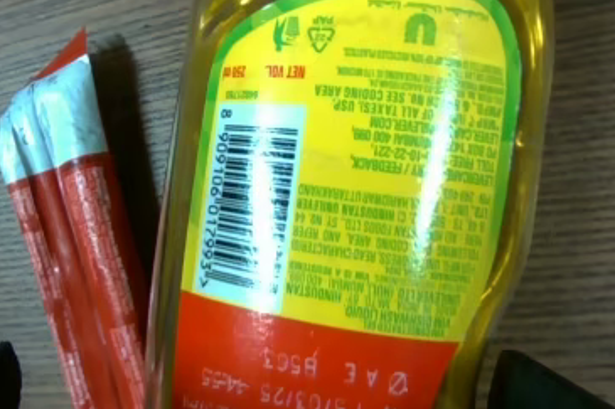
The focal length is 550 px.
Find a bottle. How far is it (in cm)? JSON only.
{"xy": [363, 105], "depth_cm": 8.1}
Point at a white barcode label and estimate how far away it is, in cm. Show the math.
Position in the image: (250, 197)
Edges: (236, 303), (261, 104)
Size in pixels = √((261 − 236)² + (303 − 104)²) = 201 px
Physical size ≈ 3.2 cm
Depth = focal length × physical size / size in pixels = 550 × 3.2 / 201 = 8.8 cm
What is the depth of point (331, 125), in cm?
8.2
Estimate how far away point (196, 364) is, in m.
0.09
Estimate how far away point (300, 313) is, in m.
0.08
